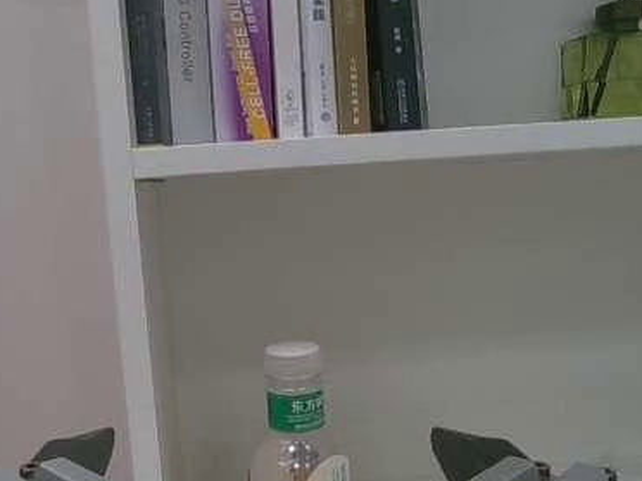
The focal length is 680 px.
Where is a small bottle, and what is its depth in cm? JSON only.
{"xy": [283, 464], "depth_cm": 47.0}
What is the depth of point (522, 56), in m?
0.653
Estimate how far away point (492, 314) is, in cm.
69.3
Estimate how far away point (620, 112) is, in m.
0.629
